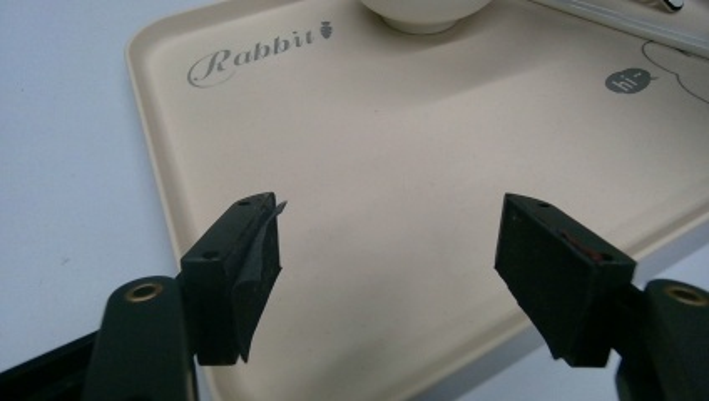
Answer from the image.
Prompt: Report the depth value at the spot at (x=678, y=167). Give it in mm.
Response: Looks like 183 millimeters.

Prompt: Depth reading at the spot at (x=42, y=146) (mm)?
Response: It's 201 millimeters away.

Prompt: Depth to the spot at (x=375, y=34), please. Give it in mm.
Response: Approximately 247 millimeters.

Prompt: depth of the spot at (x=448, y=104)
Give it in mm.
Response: It's 210 millimeters away.

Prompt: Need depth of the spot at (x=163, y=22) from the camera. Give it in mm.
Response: I'd say 242 millimeters.

